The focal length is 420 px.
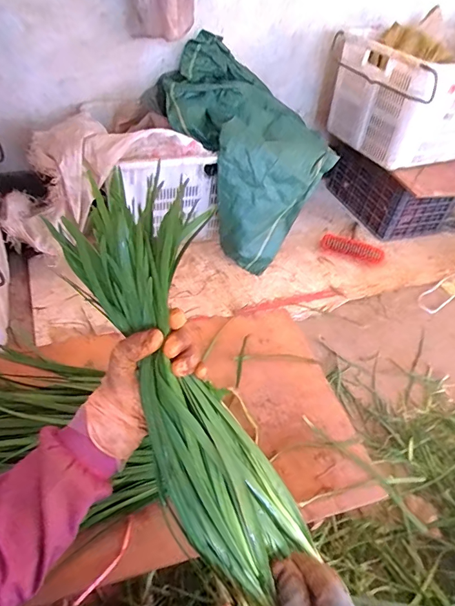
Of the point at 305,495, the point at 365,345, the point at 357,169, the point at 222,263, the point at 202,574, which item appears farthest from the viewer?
the point at 357,169

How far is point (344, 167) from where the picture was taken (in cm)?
177.8

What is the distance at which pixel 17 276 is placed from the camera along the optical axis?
1.315 m

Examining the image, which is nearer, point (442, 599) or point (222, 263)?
point (442, 599)

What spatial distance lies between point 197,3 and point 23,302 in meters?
1.030

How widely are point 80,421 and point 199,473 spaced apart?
0.124m

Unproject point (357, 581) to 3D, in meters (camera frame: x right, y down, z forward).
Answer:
(0.241, 0.516, 0.763)

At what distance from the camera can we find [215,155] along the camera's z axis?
1.233m

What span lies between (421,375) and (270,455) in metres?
0.722

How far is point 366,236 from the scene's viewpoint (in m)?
1.645

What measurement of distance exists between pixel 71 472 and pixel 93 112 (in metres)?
1.291

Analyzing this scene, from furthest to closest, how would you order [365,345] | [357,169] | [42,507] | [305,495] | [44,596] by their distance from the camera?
[357,169], [365,345], [305,495], [44,596], [42,507]

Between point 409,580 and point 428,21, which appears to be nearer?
point 409,580

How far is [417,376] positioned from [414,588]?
0.543 m

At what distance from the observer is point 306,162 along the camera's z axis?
4.276 ft

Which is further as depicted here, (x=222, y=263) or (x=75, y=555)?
(x=222, y=263)

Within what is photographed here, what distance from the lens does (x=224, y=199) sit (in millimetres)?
1319

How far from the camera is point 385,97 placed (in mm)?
1361

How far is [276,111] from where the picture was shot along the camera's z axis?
4.692ft

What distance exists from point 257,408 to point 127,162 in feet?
2.554

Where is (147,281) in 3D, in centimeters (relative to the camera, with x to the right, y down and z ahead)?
(-7.2, -1.9, 37.3)

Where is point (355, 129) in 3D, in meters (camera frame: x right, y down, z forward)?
(0.456, -0.617, 1.500)

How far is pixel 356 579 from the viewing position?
0.766m
